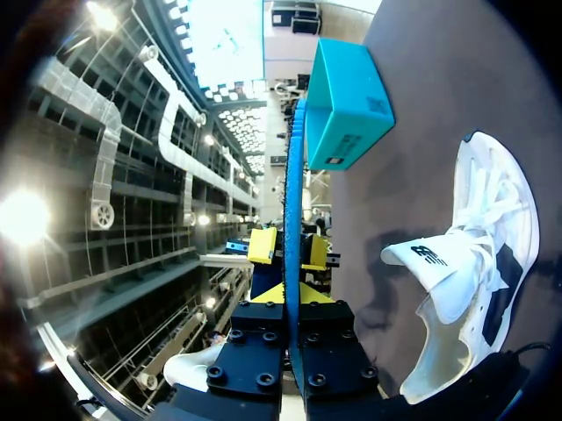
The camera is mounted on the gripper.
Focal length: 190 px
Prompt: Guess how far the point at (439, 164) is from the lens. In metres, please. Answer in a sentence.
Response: The distance from the camera to the point at (439, 164) comes out to 0.212 m.

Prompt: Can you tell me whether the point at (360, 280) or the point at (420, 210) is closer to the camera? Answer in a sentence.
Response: In the depth comparison of the point at (360, 280) and the point at (420, 210), the closer one is the point at (420, 210).

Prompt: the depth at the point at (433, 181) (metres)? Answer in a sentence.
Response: The distance from the camera to the point at (433, 181) comes out to 0.231 m.

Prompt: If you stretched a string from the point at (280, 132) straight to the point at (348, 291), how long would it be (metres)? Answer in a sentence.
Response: The 3D distance between the point at (280, 132) and the point at (348, 291) comes to 7.314 m.

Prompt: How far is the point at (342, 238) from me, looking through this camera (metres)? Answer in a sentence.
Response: The point at (342, 238) is at a depth of 0.727 m.

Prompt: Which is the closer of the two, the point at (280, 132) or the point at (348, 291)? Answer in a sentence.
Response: Between the point at (280, 132) and the point at (348, 291), the one more in the foreground is the point at (348, 291).

